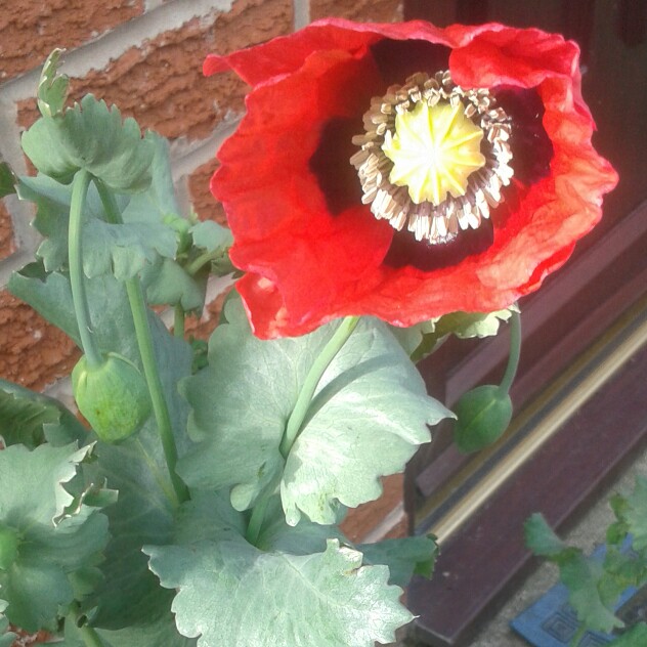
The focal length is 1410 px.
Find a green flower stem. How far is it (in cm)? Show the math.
Location: (147, 357)
Endpoints: (101, 182), (181, 502)
Span in pixels = √((181 - 101)² + (502 - 182)²) = 330 px
Real span ≈ 8.2 cm
Depth = focal length · real span / span in pixels = 1410 · 8.2 / 330 = 35.0 cm
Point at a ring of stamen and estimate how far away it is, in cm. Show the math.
Location: (477, 179)
Endpoints: (428, 241), (440, 73)
Span in pixels = √((440 - 428)² + (241 - 73)²) = 168 px
Real span ≈ 4.2 cm
Depth = focal length · real span / span in pixels = 1410 · 4.2 / 168 = 35.2 cm
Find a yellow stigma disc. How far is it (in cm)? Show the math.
Location: (434, 152)
Endpoints: (415, 202), (459, 101)
Span in pixels = √((459 - 415)² + (202 - 101)²) = 110 px
Real span ≈ 2.6 cm
Depth = focal length · real span / span in pixels = 1410 · 2.6 / 110 = 33.3 cm
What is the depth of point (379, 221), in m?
0.35
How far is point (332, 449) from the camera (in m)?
0.36
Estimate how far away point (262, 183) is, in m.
0.32
